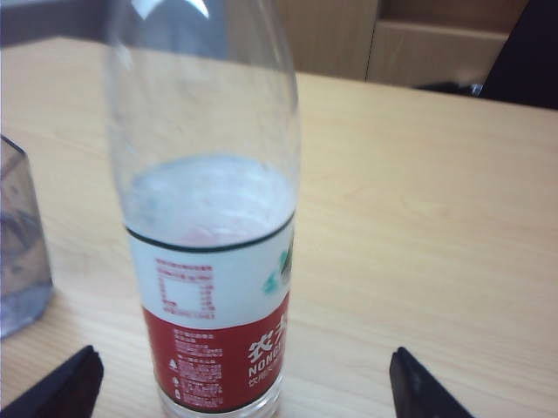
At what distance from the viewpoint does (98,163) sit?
439 mm

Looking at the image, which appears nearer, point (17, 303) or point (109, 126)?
point (17, 303)

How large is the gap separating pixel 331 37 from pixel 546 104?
67.0 cm

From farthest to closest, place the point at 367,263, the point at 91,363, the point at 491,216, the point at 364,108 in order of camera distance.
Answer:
the point at 364,108 → the point at 491,216 → the point at 367,263 → the point at 91,363

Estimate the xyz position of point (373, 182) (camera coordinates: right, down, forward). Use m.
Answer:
(0.099, -0.028, 0.436)

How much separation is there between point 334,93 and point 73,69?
0.48 metres

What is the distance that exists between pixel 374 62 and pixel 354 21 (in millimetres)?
143

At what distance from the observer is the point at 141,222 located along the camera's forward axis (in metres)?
0.13

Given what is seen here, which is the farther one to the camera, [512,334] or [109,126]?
[109,126]

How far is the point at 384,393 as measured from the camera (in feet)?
0.75

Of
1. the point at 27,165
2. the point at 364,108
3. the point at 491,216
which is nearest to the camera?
the point at 27,165

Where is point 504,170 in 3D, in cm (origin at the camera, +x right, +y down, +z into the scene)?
(26.4, -4.5, 47.7)

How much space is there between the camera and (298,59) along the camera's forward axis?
1.39 metres

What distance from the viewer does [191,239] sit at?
0.12m

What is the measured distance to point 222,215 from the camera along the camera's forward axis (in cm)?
12.3

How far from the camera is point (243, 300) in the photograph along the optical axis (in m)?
0.14

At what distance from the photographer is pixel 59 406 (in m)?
0.08

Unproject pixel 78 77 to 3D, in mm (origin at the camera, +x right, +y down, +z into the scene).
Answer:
(-360, -227, 697)

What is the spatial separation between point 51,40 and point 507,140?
977mm

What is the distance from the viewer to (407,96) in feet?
2.35

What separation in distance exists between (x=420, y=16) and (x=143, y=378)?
1.57 meters

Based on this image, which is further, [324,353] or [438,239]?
[438,239]

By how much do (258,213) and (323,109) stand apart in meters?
0.53
